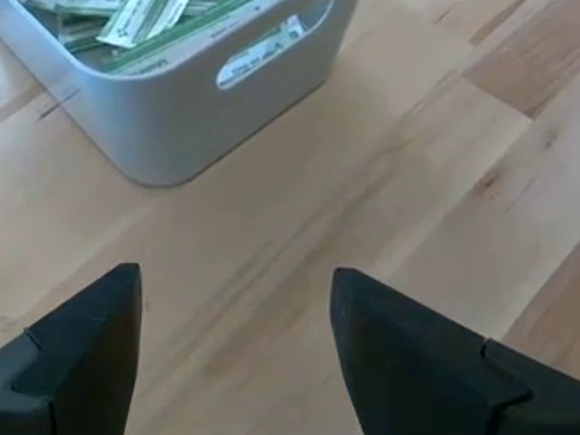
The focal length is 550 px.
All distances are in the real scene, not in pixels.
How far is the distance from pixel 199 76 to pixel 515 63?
0.587 feet

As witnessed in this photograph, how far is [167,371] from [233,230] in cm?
6.5

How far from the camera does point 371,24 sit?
29.5 centimetres

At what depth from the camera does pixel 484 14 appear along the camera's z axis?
0.995 ft

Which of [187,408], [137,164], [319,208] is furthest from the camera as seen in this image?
[319,208]

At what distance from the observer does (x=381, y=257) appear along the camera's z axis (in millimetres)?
233

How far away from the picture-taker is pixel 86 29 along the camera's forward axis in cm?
26.3

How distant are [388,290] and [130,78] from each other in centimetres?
10.7

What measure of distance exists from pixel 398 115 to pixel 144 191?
124 mm

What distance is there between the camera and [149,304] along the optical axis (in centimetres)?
21.4

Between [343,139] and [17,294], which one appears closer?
[17,294]

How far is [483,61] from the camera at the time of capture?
11.32 inches

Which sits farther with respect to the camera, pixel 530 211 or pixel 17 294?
pixel 530 211

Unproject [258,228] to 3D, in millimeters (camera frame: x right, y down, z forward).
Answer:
(-14, 5, 234)

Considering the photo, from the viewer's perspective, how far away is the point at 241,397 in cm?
20.1

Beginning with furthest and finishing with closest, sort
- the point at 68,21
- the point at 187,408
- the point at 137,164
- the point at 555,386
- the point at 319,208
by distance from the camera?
the point at 68,21 → the point at 319,208 → the point at 137,164 → the point at 187,408 → the point at 555,386

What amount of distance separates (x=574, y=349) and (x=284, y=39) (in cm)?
16.5

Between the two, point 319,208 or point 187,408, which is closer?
point 187,408

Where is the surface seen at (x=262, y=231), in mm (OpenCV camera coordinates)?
(-12, 6, 233)

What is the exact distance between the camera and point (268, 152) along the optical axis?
9.93 inches

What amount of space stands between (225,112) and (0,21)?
115 millimetres

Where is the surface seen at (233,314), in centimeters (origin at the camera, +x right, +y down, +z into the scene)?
(-2.3, 3.8, 21.6)

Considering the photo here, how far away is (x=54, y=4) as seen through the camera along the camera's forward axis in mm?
261
